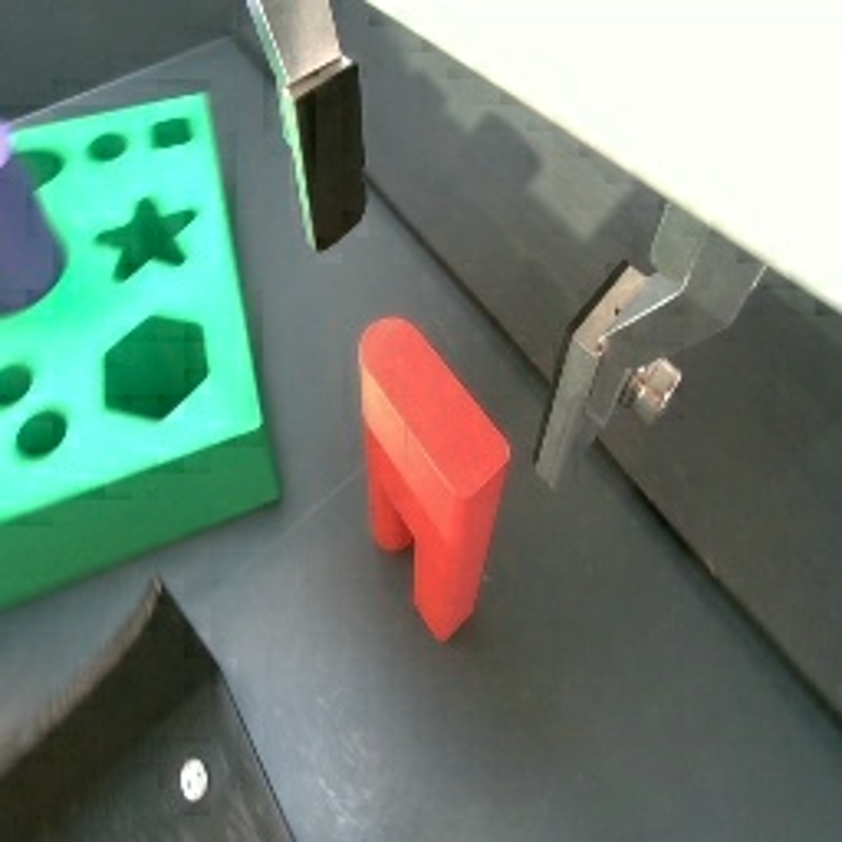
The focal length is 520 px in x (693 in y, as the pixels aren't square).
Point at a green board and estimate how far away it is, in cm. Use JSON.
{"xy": [133, 419], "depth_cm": 23.0}
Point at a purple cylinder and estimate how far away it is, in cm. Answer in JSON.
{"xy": [31, 251], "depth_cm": 25.2}
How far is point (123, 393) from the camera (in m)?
0.262
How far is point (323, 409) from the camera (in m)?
0.298
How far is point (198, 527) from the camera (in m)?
0.258
